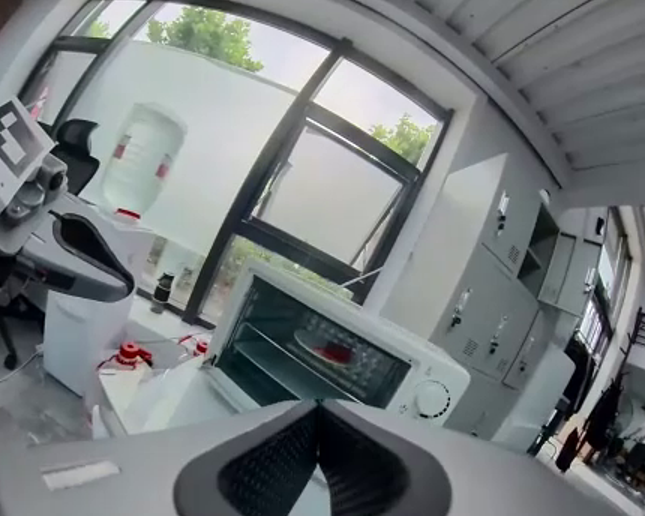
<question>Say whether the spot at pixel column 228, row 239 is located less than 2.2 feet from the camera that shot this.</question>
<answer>no</answer>
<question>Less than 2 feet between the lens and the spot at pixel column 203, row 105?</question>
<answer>no</answer>
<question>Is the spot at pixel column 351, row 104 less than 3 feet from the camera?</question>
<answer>no</answer>
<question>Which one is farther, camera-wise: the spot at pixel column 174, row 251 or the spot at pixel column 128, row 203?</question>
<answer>spot at pixel column 174, row 251</answer>
